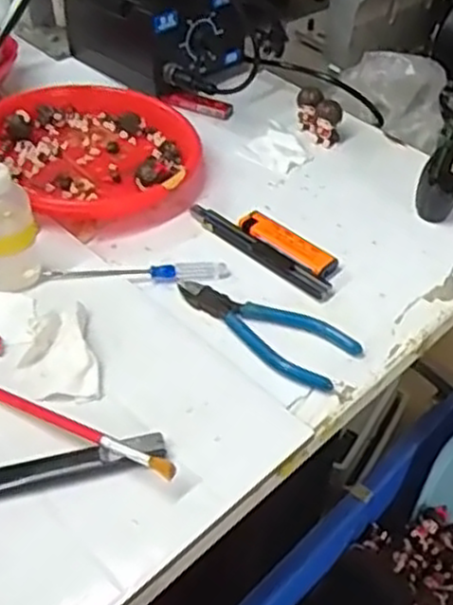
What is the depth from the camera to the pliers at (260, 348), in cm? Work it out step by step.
Edges: (178, 284), (361, 355)
Physical size parallel to the image plane ≈ 13.3 cm
Size in the image = √((361 − 178)² + (355 − 284)²) = 196 px
Focal length ≈ 760 px
Depth = focal length × physical size / size in the image = 760 × 13.3 / 196 = 51.6 cm
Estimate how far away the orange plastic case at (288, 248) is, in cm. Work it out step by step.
Edges: (245, 216), (335, 273)
Physical size parallel to the image plane ≈ 7.9 cm
Size in the image = √((335 − 245)² + (273 − 216)²) = 107 px
Depth = focal length × physical size / size in the image = 760 × 7.9 / 107 = 56.1 cm
